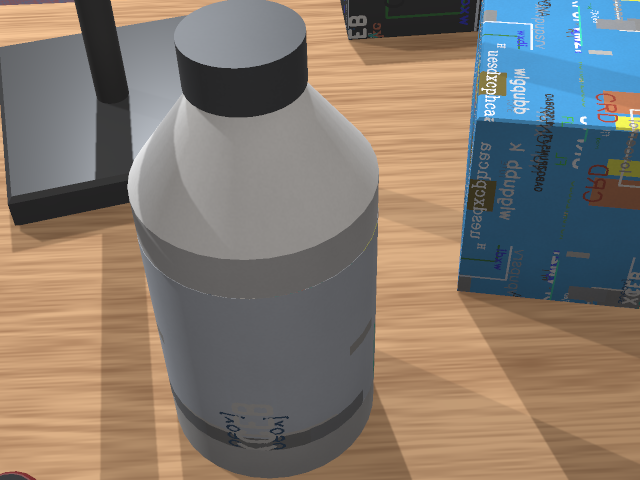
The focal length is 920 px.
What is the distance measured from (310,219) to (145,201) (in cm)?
4.1

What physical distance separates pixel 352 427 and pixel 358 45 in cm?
23.1

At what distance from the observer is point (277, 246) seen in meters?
0.213

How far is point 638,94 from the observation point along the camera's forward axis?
284mm

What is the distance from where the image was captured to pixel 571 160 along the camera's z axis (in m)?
0.282

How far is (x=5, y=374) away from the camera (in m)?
0.308

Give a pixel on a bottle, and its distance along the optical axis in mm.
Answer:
(259, 247), 212 mm

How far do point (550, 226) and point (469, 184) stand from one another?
0.103 feet

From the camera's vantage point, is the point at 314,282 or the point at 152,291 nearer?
the point at 314,282

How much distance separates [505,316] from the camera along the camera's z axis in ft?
1.055

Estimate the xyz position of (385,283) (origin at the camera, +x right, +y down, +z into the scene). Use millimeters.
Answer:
(24, 16, 335)

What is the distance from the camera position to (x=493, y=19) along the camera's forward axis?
31.8cm

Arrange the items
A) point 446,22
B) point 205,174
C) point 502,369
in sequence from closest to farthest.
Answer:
point 205,174 < point 502,369 < point 446,22

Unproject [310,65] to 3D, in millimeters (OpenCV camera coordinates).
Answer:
(-5, -84, 440)

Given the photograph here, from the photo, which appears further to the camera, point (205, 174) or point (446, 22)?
point (446, 22)

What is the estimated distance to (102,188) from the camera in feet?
1.179

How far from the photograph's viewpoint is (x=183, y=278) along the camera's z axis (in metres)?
0.223

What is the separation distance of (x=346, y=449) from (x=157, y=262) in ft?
0.311
